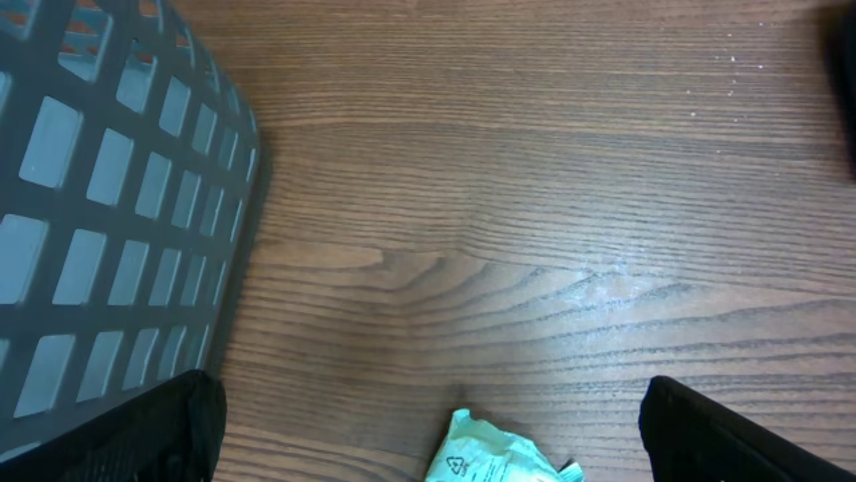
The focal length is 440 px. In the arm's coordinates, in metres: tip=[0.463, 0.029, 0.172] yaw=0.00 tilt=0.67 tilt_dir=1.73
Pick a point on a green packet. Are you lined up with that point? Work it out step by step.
Green packet: at (486, 454)
Going straight down, the gripper lands at: (461, 354)
Gap right in the picture ≈ 0.014 m
Gap up in the picture ≈ -0.051 m
Picture right, in the arm's axes = (cos(yaw), sin(yaw)) = (cos(0.00), sin(0.00)) = (1.000, 0.000)
Picture up, in the arm's axes = (-sin(yaw), cos(yaw)) = (0.000, 1.000)
Move = gap right × picture right + gap up × picture up = 0.014 × (1.000, 0.000) + (-0.051) × (0.000, 1.000) = (0.014, -0.051) m
Goal = tip + move = (0.463, 0.029) + (0.014, -0.051) = (0.477, -0.022) m
Length of the move = √(0.014² + (-0.051)²) = 0.053 m
Lined up (within 0.02 m)? 0.053 ≥ 0.02, so no
